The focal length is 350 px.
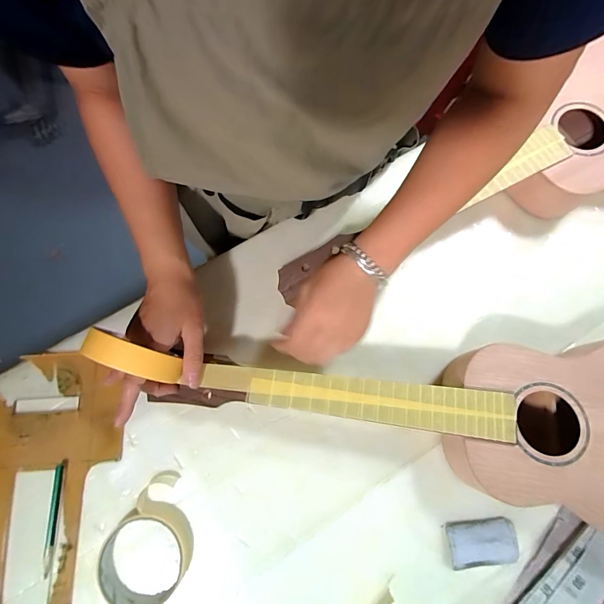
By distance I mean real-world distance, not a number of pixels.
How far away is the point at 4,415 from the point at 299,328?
1.161ft

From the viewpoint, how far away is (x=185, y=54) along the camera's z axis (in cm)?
17.7

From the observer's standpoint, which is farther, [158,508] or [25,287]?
[25,287]

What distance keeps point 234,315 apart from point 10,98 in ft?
3.93

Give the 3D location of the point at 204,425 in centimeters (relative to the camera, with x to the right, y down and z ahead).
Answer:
(-11.0, 14.0, 39.2)

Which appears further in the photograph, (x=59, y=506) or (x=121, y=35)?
(x=59, y=506)

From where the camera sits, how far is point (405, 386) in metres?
0.34

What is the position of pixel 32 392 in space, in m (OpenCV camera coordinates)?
(-0.304, 0.102, 0.391)

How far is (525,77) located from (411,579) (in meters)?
0.47

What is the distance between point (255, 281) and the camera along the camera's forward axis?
43.8cm

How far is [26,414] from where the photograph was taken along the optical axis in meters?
0.39

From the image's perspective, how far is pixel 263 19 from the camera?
0.528 ft

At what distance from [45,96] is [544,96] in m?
1.59

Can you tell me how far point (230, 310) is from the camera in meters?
0.42

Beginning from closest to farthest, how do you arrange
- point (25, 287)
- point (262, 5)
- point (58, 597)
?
point (262, 5)
point (58, 597)
point (25, 287)

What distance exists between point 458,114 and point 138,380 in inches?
14.84

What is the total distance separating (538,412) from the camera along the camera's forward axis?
1.322ft

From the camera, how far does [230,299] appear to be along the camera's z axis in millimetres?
426

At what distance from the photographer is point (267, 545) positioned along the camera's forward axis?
35.9 cm

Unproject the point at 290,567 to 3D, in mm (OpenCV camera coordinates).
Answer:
(-12, 273, 357)

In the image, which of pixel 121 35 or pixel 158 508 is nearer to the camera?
pixel 121 35

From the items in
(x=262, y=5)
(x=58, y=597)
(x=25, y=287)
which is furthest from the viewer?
(x=25, y=287)

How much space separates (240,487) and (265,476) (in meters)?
0.03
